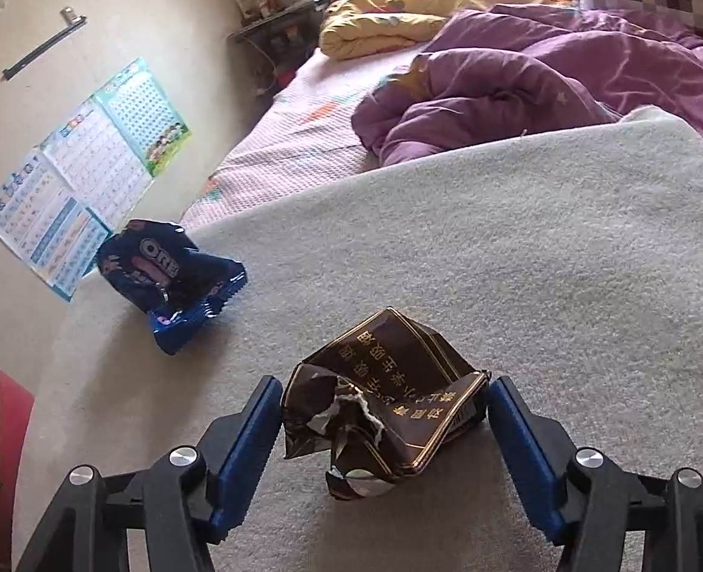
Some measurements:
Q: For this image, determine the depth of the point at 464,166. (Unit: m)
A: 0.193 m
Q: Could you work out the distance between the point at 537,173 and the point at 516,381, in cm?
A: 11.3 cm
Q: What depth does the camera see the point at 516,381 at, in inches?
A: 4.6 in
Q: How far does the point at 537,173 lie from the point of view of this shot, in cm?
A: 17.0 cm
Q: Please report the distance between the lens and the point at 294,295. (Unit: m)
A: 0.180 m
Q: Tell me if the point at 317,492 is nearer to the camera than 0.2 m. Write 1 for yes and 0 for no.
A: 1
